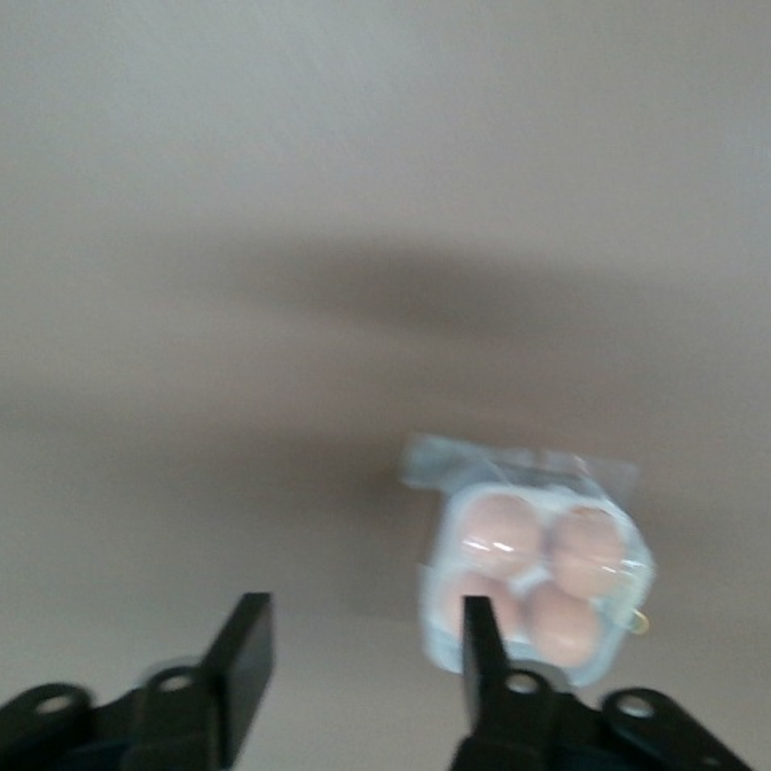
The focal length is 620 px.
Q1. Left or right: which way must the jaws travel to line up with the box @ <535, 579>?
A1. From the hand's current position, the box @ <535, 579> is to the right.

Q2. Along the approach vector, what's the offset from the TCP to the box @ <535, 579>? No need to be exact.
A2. Along where the gripper points, the separation between its tips and the box @ <535, 579> is 0.16 m.

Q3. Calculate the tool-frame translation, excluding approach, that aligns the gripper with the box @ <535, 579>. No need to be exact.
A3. In the gripper frame, pointing the fingers straight at the box @ <535, 579> calls for a shift of 0.08 m to the right and 0.05 m down.

